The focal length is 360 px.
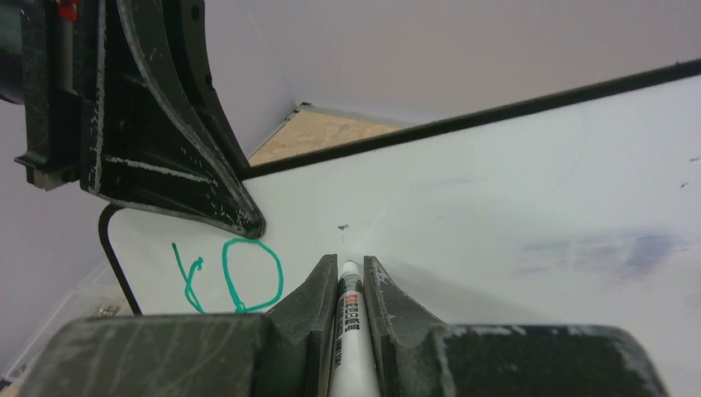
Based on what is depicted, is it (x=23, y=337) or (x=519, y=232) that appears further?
(x=23, y=337)

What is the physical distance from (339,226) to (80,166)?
12.4cm

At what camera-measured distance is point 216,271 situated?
20.6cm

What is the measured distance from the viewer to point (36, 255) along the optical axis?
56.4cm

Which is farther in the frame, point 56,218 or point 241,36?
point 241,36

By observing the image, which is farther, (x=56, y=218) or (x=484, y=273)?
(x=56, y=218)

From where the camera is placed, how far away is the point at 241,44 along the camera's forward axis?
71.5 centimetres

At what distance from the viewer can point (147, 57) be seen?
145mm

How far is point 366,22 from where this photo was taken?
0.555 metres

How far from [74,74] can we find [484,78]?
1.576 ft

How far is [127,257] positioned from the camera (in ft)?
0.710

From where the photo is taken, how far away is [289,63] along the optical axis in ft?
2.480

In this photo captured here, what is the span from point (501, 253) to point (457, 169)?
0.045m

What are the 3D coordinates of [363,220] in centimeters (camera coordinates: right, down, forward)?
(0.3, 0.8, 17.7)

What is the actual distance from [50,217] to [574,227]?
2.327 feet

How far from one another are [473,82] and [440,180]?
41.0 centimetres

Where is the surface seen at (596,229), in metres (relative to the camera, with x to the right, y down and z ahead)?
(0.105, 0.011, 0.156)

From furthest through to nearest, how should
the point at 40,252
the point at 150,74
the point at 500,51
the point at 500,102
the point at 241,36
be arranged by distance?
1. the point at 241,36
2. the point at 40,252
3. the point at 500,102
4. the point at 500,51
5. the point at 150,74

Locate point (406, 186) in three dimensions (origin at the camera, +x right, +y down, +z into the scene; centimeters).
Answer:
(2.3, -0.8, 16.8)

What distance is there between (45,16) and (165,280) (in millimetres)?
144

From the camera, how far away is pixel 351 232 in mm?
180

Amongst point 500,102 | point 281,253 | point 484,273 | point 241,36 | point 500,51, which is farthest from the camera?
point 241,36

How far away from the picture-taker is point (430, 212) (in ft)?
0.555
